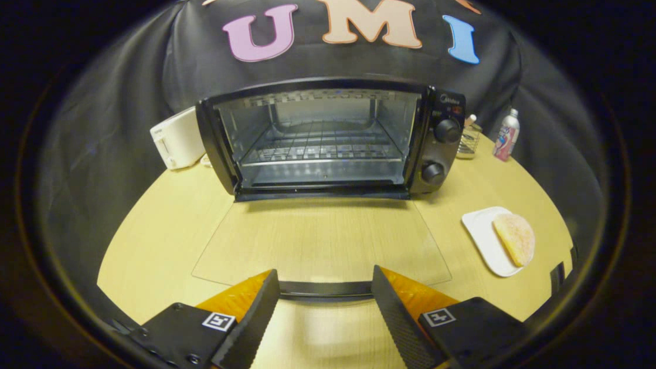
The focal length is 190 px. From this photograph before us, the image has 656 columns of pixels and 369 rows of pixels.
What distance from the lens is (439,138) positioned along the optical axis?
0.703 feet

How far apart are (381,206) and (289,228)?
0.488 ft

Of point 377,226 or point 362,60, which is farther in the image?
point 362,60

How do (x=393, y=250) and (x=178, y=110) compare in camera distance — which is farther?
(x=178, y=110)

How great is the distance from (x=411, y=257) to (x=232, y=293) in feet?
0.716

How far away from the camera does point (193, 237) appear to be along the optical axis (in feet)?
0.865

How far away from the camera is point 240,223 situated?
28.7 centimetres

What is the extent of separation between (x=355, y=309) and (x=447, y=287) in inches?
4.85

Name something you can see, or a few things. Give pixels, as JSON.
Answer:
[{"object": "wire rack", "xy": [323, 147]}, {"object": "small clear glass container", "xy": [469, 139]}]

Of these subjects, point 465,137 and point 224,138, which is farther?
point 465,137

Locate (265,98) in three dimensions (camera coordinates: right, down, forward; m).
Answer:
(-0.072, -0.116, 0.194)

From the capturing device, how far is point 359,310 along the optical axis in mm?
170

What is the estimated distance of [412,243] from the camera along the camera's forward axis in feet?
0.784

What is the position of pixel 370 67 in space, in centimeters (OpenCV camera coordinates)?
(15.2, -49.1, 55.9)

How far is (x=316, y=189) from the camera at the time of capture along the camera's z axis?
29.2 centimetres

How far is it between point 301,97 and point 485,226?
1.147ft

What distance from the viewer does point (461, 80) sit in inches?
20.70

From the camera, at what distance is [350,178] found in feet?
0.982
